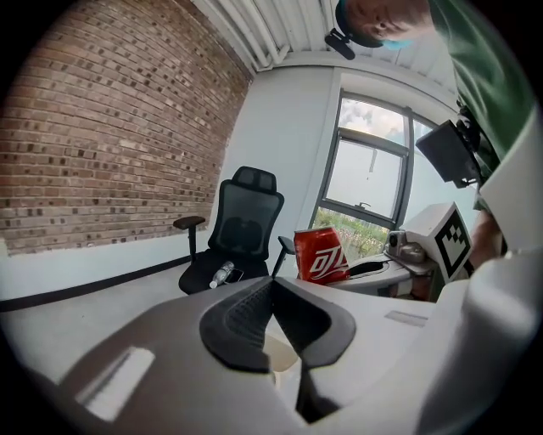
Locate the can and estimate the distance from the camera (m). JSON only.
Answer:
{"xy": [321, 252], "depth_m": 0.142}

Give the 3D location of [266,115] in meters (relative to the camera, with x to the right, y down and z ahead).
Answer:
(-0.028, -1.092, 1.193)

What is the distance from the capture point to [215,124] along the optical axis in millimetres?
1111

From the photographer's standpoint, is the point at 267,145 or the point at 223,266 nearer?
the point at 223,266

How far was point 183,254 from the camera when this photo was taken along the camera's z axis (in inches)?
48.32

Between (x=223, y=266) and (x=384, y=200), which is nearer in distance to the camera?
(x=223, y=266)

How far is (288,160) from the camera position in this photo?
1.15 meters

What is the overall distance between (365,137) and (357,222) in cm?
93.9

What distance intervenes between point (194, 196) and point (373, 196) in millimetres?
1878

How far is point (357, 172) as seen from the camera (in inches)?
46.45

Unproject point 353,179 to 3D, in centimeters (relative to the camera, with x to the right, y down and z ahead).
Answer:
(89.3, -39.0, 120.3)

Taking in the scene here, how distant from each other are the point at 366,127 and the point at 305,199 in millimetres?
1152

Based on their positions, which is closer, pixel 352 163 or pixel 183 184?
pixel 183 184

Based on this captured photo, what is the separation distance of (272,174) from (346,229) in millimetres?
994

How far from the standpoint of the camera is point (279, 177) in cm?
118.5

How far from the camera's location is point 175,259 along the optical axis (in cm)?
113.0

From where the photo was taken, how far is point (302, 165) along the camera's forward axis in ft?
3.62

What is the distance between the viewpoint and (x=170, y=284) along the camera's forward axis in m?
0.90
